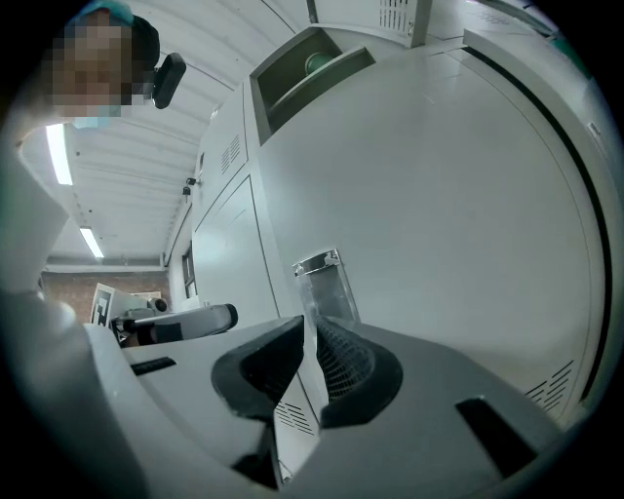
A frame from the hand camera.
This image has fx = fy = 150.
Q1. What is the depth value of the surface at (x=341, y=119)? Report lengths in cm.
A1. About 11.4 cm

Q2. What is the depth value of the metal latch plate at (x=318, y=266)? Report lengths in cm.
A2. About 12.1 cm

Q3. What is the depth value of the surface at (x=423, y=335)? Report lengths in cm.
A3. About 7.6 cm

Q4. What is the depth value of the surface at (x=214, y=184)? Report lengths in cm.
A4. About 26.3 cm

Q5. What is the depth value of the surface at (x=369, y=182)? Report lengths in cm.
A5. About 10.1 cm

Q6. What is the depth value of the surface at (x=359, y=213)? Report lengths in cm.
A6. About 10.5 cm

